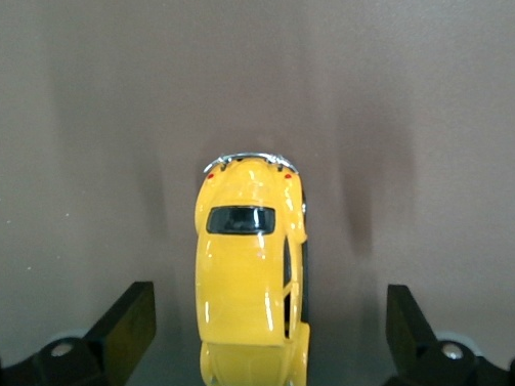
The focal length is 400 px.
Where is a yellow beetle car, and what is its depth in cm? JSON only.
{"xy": [251, 254], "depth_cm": 14.3}
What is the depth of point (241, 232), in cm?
14.4
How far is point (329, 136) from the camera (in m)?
0.171
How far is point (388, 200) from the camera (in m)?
0.172
